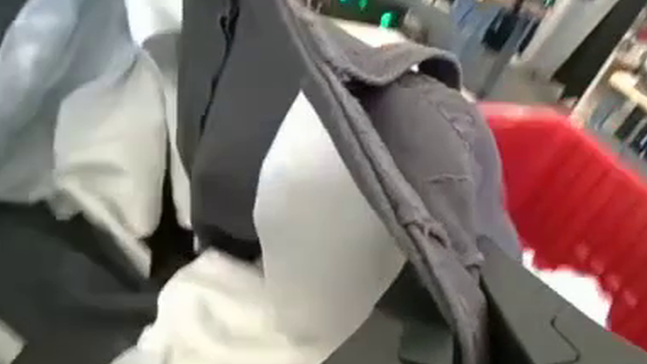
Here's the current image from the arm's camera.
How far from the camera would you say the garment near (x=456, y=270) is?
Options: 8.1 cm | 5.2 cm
8.1 cm

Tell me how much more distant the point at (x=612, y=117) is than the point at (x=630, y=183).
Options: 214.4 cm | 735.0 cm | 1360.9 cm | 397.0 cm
214.4 cm

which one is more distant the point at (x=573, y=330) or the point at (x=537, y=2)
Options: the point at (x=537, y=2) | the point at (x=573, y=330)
the point at (x=537, y=2)

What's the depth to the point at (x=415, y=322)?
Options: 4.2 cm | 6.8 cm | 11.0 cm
6.8 cm

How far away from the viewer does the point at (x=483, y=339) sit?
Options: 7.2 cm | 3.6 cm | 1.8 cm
7.2 cm

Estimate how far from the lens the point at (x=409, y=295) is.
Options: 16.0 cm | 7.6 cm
7.6 cm

